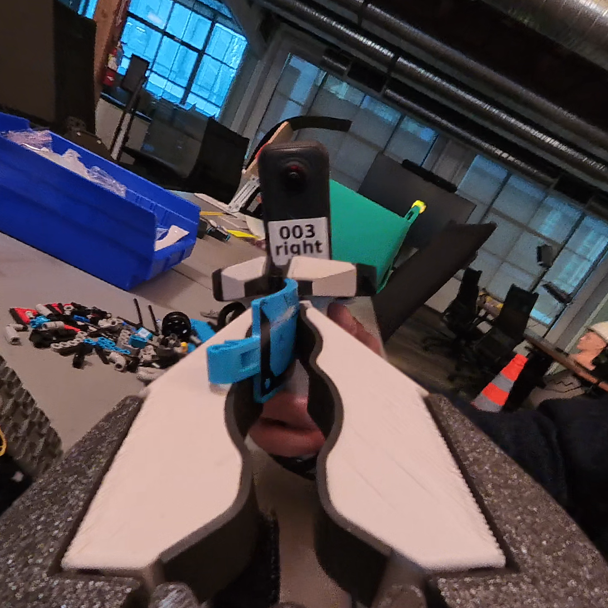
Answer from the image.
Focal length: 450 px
Query: Say the depth of the spot at pixel column 327, row 4. Measure in feet. Roughly is fine.
Result: 17
Query: Estimate how far the spot at pixel column 544, row 84 lies from the spot at pixel column 285, row 196 in the physical scene. Measure in feet. Roughly is fine.
Result: 18
Query: What distance separates the spot at pixel column 492, row 373 from the camera? Measure in feet. Roughly is fine.
Result: 13
Query: The spot at pixel column 198, row 527 is how far from the spot at pixel column 327, row 4? Measure in feet. Roughly is fine.
Result: 20
Query: For this image, determine the depth of the spot at pixel column 285, row 196. Measure in feet. Roughly is fine.
Result: 1
